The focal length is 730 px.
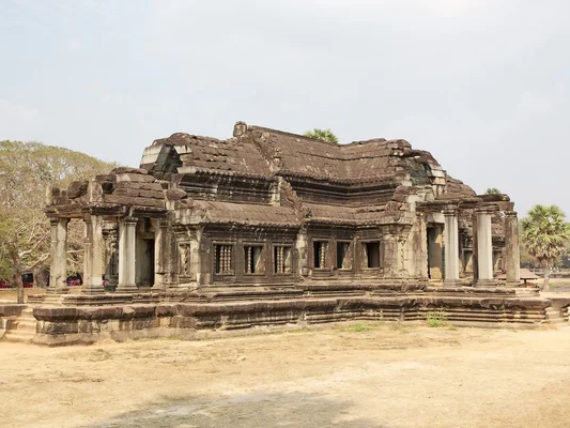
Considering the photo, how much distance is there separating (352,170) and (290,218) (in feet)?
16.4

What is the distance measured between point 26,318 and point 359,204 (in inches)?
500

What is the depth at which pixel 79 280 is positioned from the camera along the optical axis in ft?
177

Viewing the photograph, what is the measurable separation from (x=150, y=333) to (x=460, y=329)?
9.66 metres

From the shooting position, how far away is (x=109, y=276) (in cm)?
2099

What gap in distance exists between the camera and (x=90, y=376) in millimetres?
13523

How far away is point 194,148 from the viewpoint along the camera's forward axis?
22.0m

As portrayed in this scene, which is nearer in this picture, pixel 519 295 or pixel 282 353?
pixel 282 353

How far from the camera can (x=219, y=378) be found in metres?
13.4

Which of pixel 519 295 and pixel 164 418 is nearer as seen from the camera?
pixel 164 418

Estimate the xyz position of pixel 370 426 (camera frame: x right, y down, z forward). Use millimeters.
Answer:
(1088, 2699, 9270)

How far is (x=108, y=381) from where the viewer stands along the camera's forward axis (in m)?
12.9

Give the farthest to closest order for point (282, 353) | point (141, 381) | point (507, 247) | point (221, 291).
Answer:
point (507, 247), point (221, 291), point (282, 353), point (141, 381)

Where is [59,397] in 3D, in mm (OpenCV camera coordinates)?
(-3569, 2901, 11477)

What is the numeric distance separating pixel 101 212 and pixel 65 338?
3.48 metres

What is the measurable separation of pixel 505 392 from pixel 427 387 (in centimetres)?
123

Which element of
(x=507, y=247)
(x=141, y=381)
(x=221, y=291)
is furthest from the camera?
(x=507, y=247)

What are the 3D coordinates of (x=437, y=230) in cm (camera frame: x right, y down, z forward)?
(573, 62, 2736)

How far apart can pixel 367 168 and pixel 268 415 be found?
18179 mm

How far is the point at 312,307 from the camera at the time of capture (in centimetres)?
2292

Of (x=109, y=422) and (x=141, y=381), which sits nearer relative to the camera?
(x=109, y=422)

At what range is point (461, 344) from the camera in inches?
737

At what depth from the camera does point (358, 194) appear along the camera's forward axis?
88.8 feet
